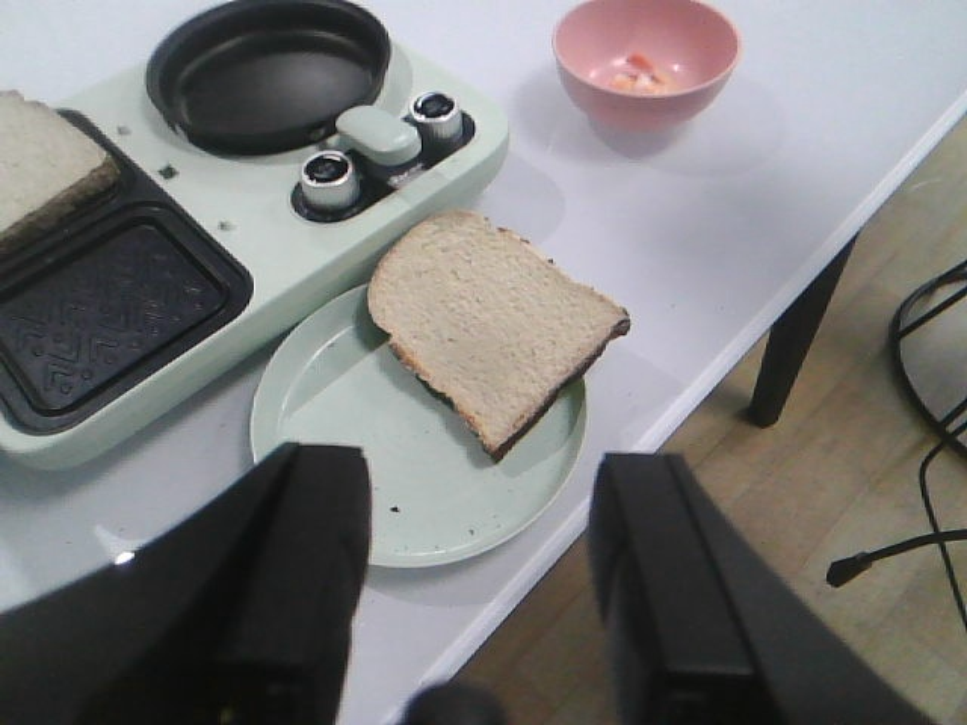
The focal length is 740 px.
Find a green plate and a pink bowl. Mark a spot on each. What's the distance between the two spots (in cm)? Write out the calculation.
Green plate: pixel (334, 385), depth ≈ 43.9 cm
Pink bowl: pixel (673, 46), depth ≈ 58.3 cm
Difference across the image ≈ 34.8 cm
Depth difference = 58.3 - 43.9 = 14.4 cm
Total distance = sqrt(difference across the image^2 + depth difference^2) = sqrt(34.8^2 + 14.4^2) = 37.7 cm
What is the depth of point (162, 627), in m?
0.069
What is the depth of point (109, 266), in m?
0.431
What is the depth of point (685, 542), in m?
0.091
